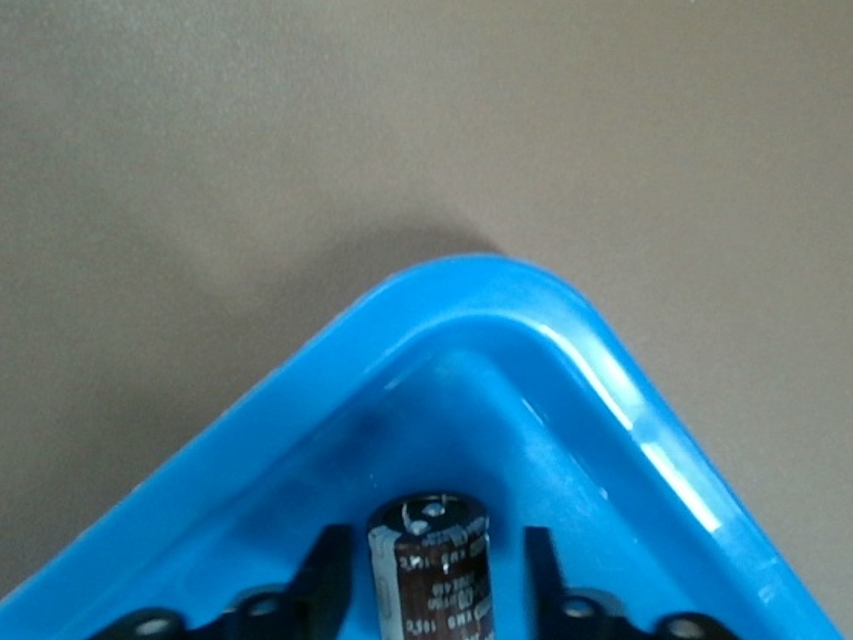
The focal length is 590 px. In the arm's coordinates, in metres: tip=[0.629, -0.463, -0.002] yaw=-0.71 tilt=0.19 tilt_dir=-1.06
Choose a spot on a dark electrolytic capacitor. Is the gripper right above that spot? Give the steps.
Dark electrolytic capacitor: pixel (434, 599)
Going straight down, the gripper lands at: (435, 578)
Gap right in the picture: about -0.003 m
Gap up in the picture: about 0.011 m, ignoring height (the point only appears below the landing spot because of the viewpoint)
Picture right, in the arm's axes = (cos(yaw), sin(yaw)) = (cos(-0.71), sin(-0.71)) = (0.758, -0.652)
Picture up, in the arm's axes = (-sin(yaw), cos(yaw)) = (0.652, 0.758)
Move = gap right * picture right + gap up * picture up = -0.003 * (0.758, -0.652) + 0.011 * (0.652, 0.758) = (0.005, 0.010) m
New position = tip + move = (0.629, -0.463) + (0.005, 0.010) = (0.634, -0.453) m
Distance to move = sqrt(0.005^2 + 0.010^2) = 0.011 m
Lined up (within 0.02 m)? 0.011 < 0.02, so yes
